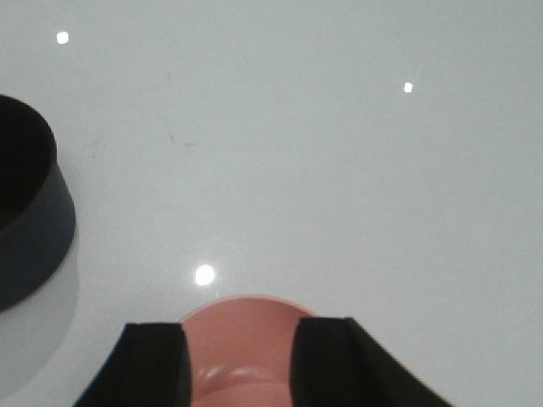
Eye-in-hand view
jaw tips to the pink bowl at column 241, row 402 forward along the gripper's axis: 18.2 centimeters
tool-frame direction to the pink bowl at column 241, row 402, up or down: down
